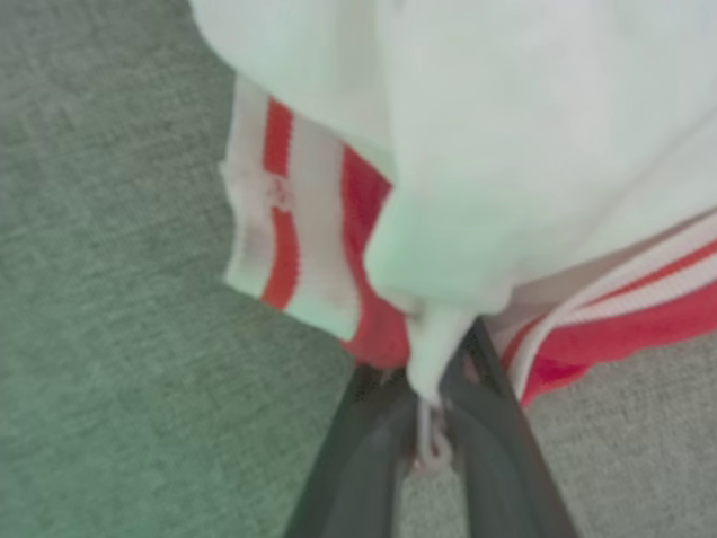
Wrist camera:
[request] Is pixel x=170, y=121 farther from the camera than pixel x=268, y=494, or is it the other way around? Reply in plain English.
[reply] Pixel x=268, y=494 lies farther out.
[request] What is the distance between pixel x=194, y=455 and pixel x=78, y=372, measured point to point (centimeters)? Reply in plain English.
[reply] roughly 2.2 centimetres
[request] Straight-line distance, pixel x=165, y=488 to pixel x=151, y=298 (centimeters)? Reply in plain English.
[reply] Around 3.4 centimetres, point to point.
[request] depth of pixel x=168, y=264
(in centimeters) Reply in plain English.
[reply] About 8.6 centimetres from the camera.
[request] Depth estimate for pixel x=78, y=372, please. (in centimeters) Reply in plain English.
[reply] About 9.1 centimetres from the camera.
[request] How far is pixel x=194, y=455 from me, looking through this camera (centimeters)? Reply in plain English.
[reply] 9.7 centimetres from the camera.
